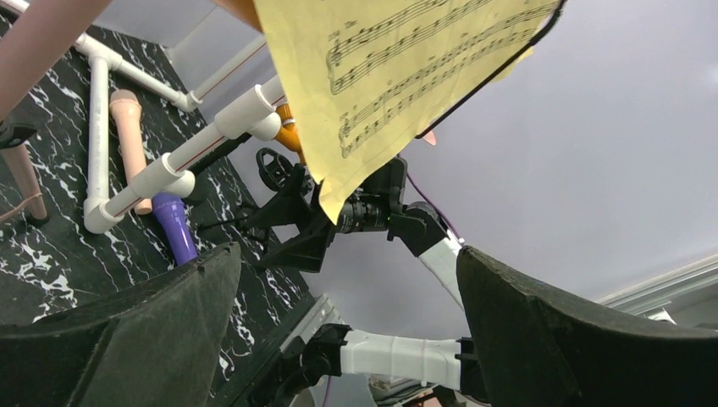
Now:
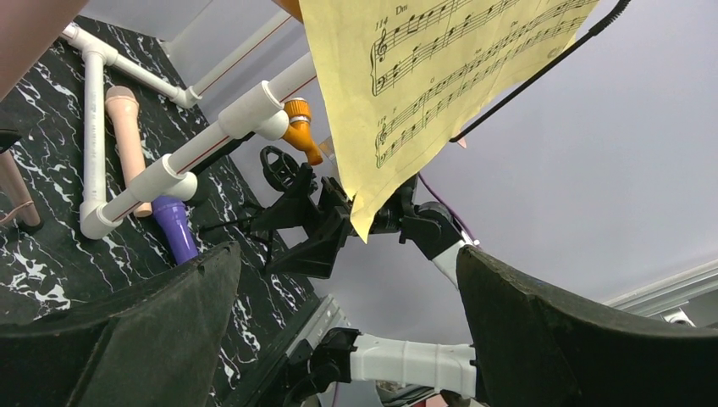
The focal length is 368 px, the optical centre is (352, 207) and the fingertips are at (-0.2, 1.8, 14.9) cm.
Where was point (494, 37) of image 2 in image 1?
[445, 46]
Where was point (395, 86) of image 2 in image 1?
[353, 86]
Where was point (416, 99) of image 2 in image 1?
[376, 98]
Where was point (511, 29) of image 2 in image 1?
[462, 39]
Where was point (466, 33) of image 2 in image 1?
[416, 43]
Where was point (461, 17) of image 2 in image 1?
[409, 29]
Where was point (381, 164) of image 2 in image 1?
[347, 154]
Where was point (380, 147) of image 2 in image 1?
[344, 139]
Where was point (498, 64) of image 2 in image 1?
[455, 70]
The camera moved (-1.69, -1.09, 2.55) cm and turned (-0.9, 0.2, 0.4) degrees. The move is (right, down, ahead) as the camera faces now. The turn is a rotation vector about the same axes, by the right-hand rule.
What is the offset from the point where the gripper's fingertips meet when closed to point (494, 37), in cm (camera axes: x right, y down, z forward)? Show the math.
In image 1: (445, 46)
Lens distortion: small
Corrected for the turn = (445, 46) rotated by (0.9, -0.2, -0.4) degrees = (443, 39)
Parallax in x = 443 - 494 = -51 px
Pixels from centre = 443 - 352 = 91 px
Depth = (focal length * move right - pixels from centre * move ahead) / parallax = (368 * (-1.69) - 91 * 2.55) / (-51) = (-621.92 - 232.05) / (-51) = -853.97 / (-51) = 16.7 cm
Right of the camera = (x - centre x) * depth / focal length = (494 - 352) * 16.7 / 368 = 6.4 cm
Down from the camera = (y - centre y) * depth / focal length = (37 - 207) * 16.7 / 368 = -7.7 cm
From the fingertips = (right, down, depth) - fingertips = (6.4, -7.7, 16.7) - (-0.2, 1.8, 14.9) = (6.6, -9.5, 1.8) cm
Between the fingers? no
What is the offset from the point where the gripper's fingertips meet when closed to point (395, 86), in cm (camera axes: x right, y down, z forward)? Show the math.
In image 1: (353, 86)
Lens distortion: small
Corrected for the turn = (353, 86) rotated by (0.9, -0.2, -0.4) degrees = (351, 80)
Parallax in x = 351 - 395 = -44 px
Pixels from centre = 351 - 352 = -1 px
Depth = (focal length * move right - pixels from centre * move ahead) / parallax = (368 * (-1.69) - (-1) * 2.55) / (-44) = (-621.92 - (-2.55)) / (-44) = -619.37 / (-44) = 14.1 cm
Right of the camera = (x - centre x) * depth / focal length = (395 - 352) * 14.1 / 368 = 1.6 cm
Down from the camera = (y - centre y) * depth / focal length = (86 - 207) * 14.1 / 368 = -4.6 cm
From the fingertips = (right, down, depth) - fingertips = (1.6, -4.6, 14.1) - (-0.2, 1.8, 14.9) = (1.8, -6.4, -0.8) cm
Between the fingers? no
